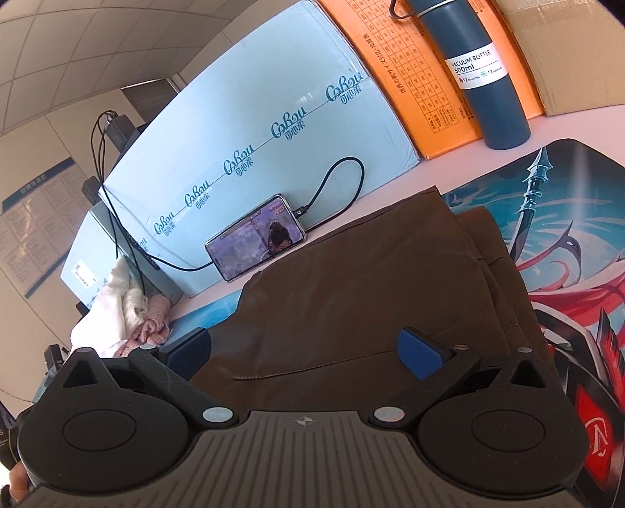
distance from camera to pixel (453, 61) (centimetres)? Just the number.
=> 22.4
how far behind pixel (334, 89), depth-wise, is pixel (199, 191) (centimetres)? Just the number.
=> 9.0
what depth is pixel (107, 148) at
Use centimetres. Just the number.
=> 233.4
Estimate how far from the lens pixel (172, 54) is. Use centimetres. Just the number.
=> 285.3
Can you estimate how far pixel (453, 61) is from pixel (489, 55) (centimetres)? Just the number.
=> 4.3
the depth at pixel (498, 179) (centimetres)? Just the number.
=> 22.3
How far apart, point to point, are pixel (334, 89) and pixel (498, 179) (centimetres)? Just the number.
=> 22.3
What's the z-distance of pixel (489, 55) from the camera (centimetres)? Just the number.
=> 19.5
